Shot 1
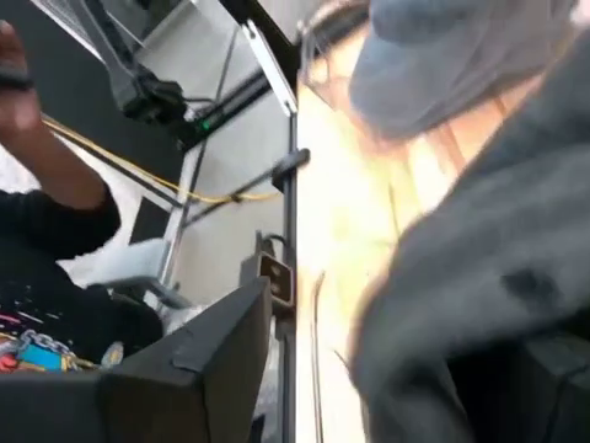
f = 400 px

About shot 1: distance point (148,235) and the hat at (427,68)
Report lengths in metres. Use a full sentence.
The distance of point (148,235) from the hat at (427,68) is about 2.50 m.
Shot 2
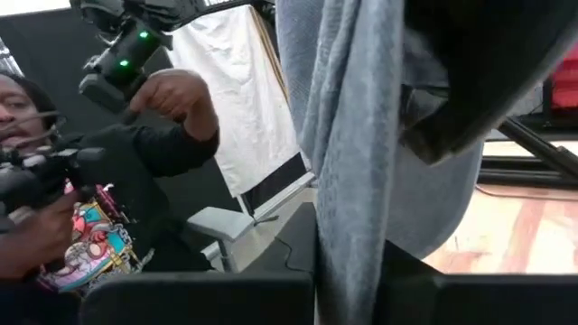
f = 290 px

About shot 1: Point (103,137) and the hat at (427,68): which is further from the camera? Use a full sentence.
Out of point (103,137) and the hat at (427,68), the one further from the camera is point (103,137).
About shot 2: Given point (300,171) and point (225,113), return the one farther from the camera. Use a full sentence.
Of point (300,171) and point (225,113), the more distant from the viewpoint is point (300,171).
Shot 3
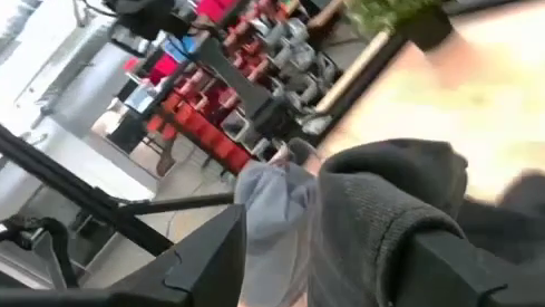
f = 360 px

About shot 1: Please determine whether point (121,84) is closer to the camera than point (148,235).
yes
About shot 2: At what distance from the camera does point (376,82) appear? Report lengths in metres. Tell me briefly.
Point (376,82) is at a depth of 0.06 m.
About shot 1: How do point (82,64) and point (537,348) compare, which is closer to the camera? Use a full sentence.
Between point (82,64) and point (537,348), the one closer to the camera is point (537,348).
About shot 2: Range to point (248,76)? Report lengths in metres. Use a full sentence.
The distance from the camera to point (248,76) comes out to 2.38 m.
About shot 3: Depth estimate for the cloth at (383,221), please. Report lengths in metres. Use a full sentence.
The cloth at (383,221) lies at roughly 0.09 m from the camera.
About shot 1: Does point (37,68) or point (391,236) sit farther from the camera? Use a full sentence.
Between point (37,68) and point (391,236), the one lying at greater depth is point (37,68).
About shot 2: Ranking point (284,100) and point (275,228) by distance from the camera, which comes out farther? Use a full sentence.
Depth comparison of point (284,100) and point (275,228): the farther is point (284,100).
